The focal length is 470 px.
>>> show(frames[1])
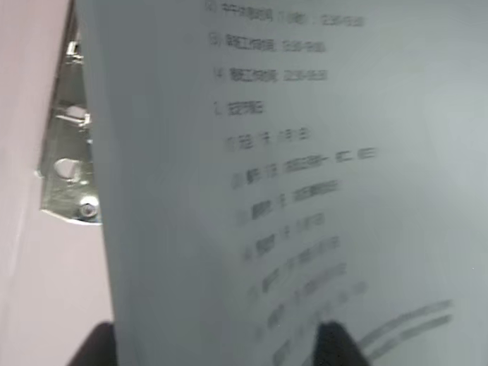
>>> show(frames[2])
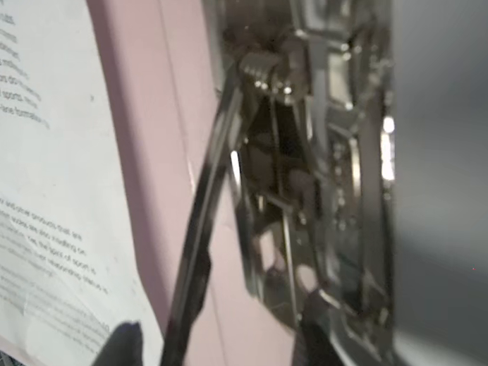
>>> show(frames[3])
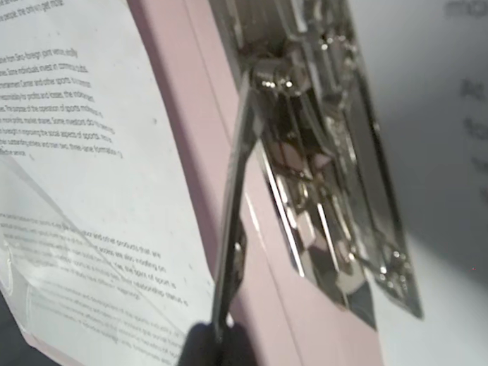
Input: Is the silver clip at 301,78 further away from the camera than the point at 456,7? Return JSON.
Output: {"value": true}
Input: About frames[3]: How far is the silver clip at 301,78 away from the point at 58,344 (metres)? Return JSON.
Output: {"value_m": 0.261}
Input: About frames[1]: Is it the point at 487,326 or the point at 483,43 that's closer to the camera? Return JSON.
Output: {"value": "point at 483,43"}
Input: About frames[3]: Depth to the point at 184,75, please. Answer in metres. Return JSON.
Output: {"value_m": 0.117}
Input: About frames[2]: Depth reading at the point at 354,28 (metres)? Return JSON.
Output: {"value_m": 0.064}
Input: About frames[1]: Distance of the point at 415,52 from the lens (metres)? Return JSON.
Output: {"value_m": 0.187}
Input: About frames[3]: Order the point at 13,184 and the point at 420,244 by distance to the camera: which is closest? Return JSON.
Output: {"value": "point at 420,244"}
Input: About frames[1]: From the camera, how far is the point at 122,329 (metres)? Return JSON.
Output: {"value_m": 0.112}
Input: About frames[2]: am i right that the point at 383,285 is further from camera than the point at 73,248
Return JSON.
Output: {"value": false}
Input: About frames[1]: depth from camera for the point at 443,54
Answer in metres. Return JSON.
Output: {"value_m": 0.191}
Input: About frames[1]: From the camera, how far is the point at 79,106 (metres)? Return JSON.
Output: {"value_m": 0.178}
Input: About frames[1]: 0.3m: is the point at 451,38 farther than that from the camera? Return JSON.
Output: {"value": false}
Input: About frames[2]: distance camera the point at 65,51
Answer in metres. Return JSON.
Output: {"value_m": 0.109}
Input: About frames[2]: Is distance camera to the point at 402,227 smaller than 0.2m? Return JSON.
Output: {"value": true}
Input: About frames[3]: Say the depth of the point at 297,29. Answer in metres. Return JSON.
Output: {"value_m": 0.085}
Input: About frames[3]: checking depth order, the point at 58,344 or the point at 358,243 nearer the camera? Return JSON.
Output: {"value": "point at 358,243"}
